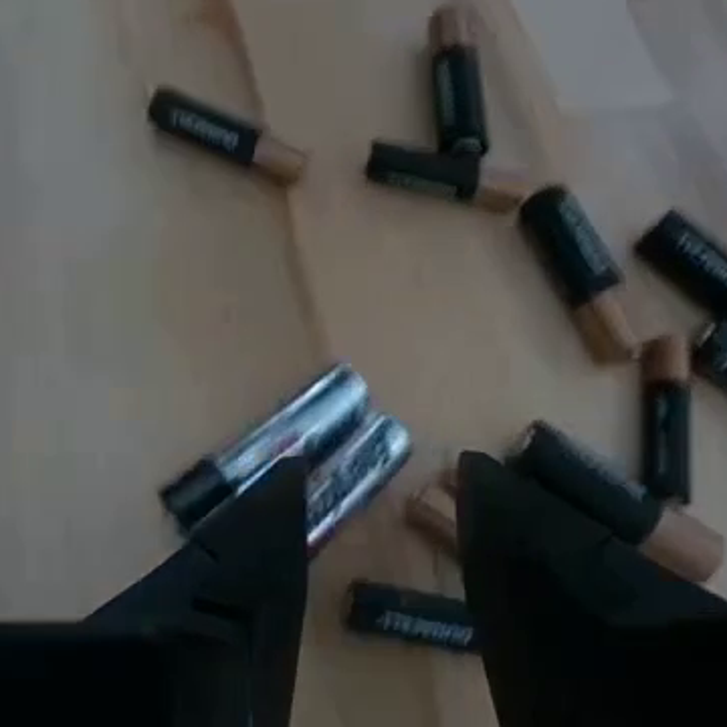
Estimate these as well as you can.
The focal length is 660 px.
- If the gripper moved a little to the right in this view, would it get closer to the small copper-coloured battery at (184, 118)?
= no
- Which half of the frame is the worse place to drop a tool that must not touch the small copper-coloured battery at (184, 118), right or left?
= left
